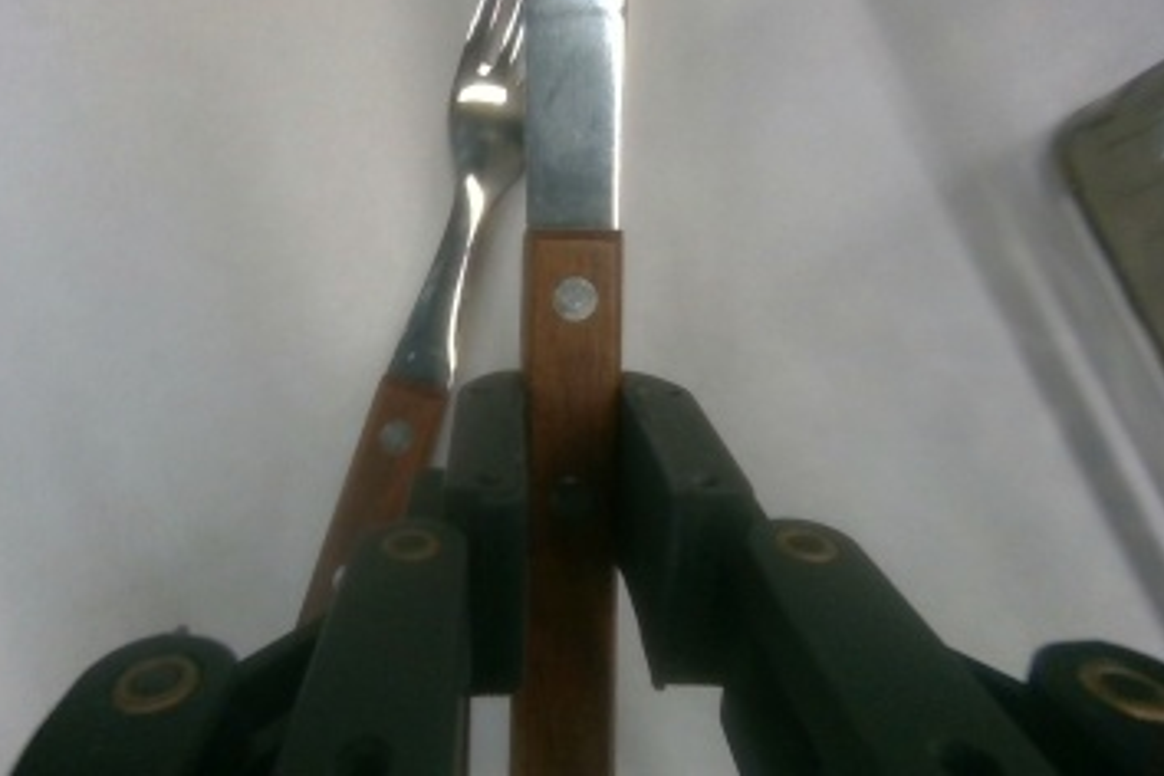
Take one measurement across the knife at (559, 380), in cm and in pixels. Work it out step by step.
Physical size ≈ 1.1 cm
Endpoints: (526, 380), (618, 382)
Apparent size = √((618 − 526)² + (382 − 380)²) = 92 px
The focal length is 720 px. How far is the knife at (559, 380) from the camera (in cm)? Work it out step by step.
Distance from the camera = focal length × physical size / apparent size = 720 × 1.1 / 92 = 8.6 cm
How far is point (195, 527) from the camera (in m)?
0.139
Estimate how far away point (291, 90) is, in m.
0.146
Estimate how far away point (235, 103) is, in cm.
14.6
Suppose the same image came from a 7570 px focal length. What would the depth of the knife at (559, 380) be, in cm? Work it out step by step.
Distance from the camera = focal length × physical size / apparent size = 7570 × 1.1 / 92 = 90.5 cm
